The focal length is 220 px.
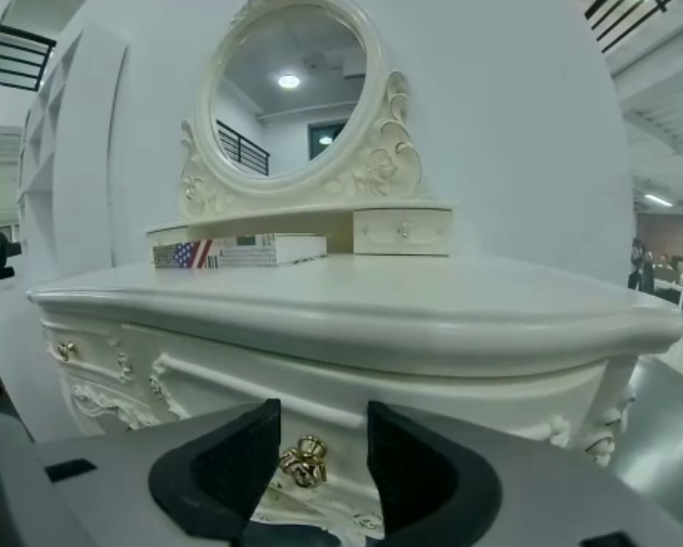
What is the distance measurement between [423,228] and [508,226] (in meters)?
0.26

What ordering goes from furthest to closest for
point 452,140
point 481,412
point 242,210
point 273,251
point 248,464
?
point 242,210, point 452,140, point 273,251, point 481,412, point 248,464

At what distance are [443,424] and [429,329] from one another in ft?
0.12

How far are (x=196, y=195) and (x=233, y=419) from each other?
0.65 metres

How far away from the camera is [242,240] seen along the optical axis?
23.6cm

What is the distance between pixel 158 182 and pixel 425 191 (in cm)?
79.5

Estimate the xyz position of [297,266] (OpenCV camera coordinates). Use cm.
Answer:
(-4.5, -0.7, 22.6)

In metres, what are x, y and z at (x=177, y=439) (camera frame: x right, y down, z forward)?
(-0.051, 0.051, 0.048)

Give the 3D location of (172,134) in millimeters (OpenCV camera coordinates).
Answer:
(-522, -457, 546)

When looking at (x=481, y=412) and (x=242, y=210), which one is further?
(x=242, y=210)

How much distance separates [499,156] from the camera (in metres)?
0.43

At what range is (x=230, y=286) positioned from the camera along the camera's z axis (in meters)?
0.13

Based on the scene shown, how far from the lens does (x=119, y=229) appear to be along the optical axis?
2.131 feet

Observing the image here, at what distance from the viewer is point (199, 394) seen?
11.0 centimetres

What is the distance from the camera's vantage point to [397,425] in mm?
70

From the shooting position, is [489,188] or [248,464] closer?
[248,464]

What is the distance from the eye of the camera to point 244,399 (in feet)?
0.34

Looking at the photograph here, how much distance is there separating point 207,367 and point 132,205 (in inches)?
35.69

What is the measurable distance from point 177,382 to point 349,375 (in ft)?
0.37

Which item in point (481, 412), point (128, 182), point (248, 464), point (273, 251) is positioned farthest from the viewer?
point (128, 182)

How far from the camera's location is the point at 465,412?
0.307ft

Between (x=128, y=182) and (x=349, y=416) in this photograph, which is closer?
(x=349, y=416)

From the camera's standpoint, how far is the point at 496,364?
75mm
